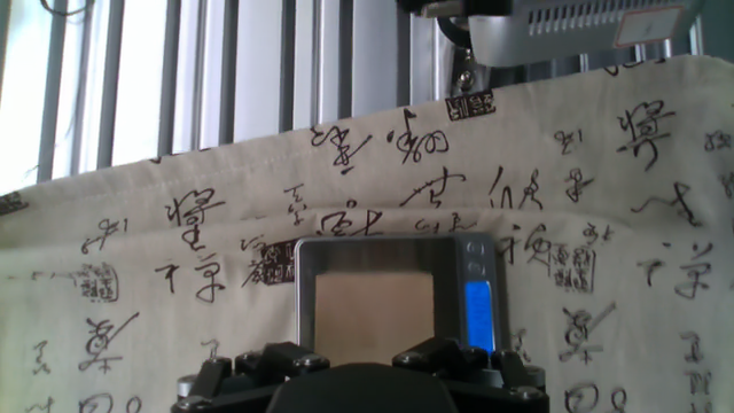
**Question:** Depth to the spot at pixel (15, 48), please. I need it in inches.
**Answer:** 13.8 in

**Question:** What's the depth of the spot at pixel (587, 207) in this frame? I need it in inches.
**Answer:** 13.2 in

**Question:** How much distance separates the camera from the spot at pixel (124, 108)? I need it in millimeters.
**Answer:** 345 mm

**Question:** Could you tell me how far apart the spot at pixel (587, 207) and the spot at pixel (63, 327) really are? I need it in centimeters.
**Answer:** 34.1 cm

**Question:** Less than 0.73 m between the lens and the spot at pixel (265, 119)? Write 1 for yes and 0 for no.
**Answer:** 1

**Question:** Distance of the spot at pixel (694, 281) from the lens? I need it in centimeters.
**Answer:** 32.1 cm

